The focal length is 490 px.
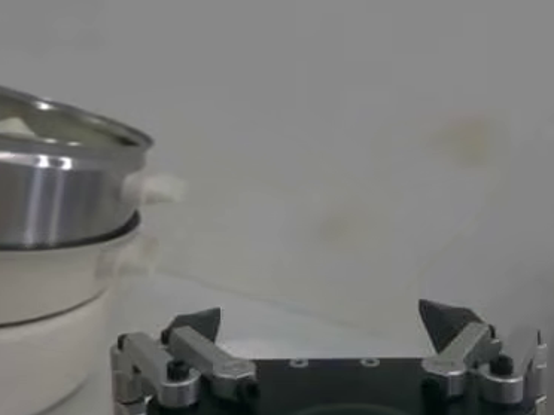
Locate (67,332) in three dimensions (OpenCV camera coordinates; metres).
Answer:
(-0.159, 0.095, 0.381)

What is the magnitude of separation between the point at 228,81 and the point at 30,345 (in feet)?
1.53

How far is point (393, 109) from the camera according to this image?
70.4 cm

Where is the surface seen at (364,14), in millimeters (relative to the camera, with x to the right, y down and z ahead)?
(124, -274, 684)

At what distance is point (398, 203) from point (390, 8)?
279mm

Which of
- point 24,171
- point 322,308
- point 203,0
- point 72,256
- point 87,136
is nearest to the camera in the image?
point 24,171

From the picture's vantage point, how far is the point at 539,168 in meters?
0.70

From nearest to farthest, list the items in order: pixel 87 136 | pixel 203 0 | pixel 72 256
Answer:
pixel 72 256 < pixel 87 136 < pixel 203 0

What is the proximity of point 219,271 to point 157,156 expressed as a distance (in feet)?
0.64

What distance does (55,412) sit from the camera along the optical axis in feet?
1.33

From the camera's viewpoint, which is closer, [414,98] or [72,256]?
[72,256]

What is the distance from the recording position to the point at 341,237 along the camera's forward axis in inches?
29.07

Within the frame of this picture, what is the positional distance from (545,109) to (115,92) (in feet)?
2.06

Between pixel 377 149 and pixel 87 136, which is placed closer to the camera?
pixel 87 136

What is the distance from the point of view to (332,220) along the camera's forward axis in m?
0.73

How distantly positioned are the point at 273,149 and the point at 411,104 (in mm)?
212

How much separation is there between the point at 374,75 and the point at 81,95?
1.402 feet

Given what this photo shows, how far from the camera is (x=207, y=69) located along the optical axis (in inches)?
27.96

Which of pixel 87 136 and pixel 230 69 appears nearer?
pixel 87 136

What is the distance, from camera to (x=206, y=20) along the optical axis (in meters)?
0.70

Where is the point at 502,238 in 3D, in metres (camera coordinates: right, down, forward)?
(0.342, 0.047, 0.726)

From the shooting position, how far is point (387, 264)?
29.19 inches

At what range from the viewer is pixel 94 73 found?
72.0cm
